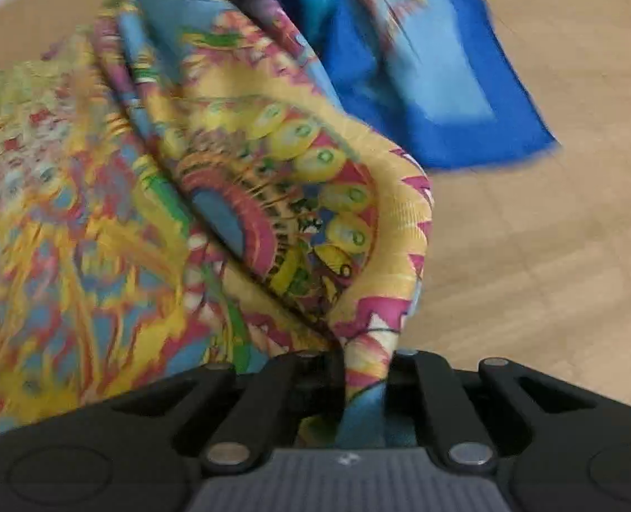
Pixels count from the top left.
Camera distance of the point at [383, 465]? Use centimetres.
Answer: 5.8 cm
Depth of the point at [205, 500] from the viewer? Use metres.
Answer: 0.051 m
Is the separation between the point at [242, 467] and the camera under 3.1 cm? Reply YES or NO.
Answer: NO
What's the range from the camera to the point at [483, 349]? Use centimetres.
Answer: 14.8 cm
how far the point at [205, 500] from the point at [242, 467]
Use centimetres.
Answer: 0.8 cm
